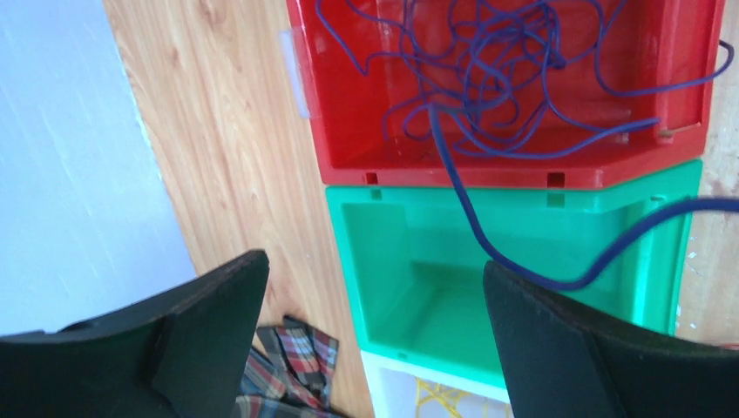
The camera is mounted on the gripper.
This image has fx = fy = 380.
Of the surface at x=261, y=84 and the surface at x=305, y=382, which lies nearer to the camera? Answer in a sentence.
Measured from the camera, the closer of the surface at x=261, y=84 and the surface at x=305, y=382 is the surface at x=261, y=84.
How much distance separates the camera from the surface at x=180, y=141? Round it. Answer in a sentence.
The depth of the surface at x=180, y=141 is 0.39 m.
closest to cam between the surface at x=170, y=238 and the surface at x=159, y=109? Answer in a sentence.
Weighing the surface at x=170, y=238 against the surface at x=159, y=109 for camera distance, the nearer is the surface at x=159, y=109.
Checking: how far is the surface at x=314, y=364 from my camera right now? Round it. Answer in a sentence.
The depth of the surface at x=314, y=364 is 0.42 m.
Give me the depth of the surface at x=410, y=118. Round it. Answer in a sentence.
The depth of the surface at x=410, y=118 is 0.26 m.
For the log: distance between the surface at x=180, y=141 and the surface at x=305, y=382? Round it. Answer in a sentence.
Measured point to point, the surface at x=180, y=141 and the surface at x=305, y=382 are 0.30 m apart.
